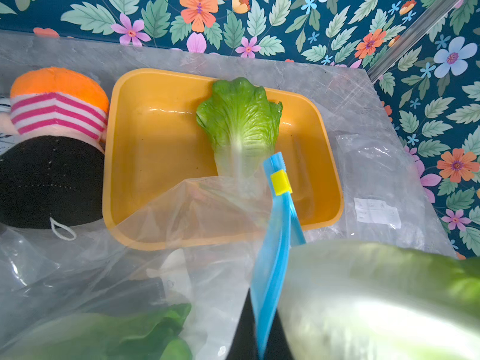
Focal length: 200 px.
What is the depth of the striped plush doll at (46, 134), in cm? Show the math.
Real span ≈ 16.4 cm
Edges: (41, 228), (51, 68)
Apparent span = √((51 - 41)² + (228 - 68)²) = 160 px
Distance = focal length · real span / apparent span = 200 · 16.4 / 160 = 20.5 cm
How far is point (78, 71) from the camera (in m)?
0.334
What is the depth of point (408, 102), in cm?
62.1
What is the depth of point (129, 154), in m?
0.306
